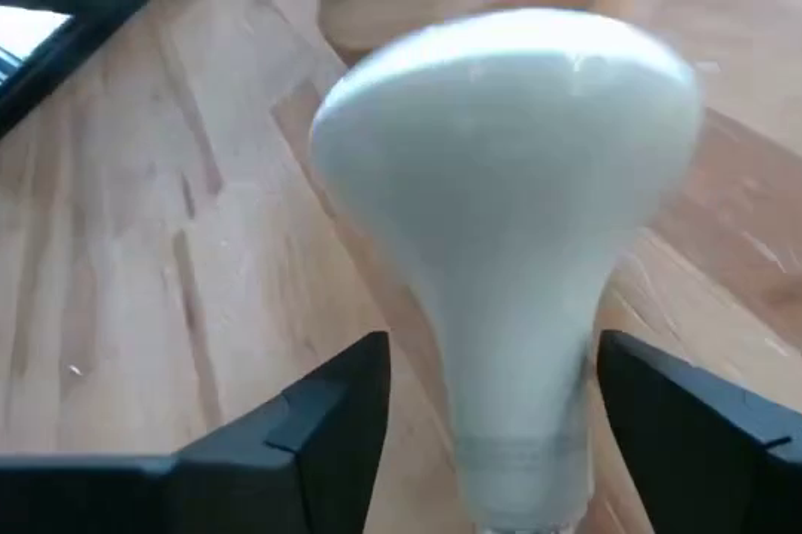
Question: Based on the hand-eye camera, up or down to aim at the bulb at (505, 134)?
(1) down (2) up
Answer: 2

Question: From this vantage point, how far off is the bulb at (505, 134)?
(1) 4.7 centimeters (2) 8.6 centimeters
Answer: 2

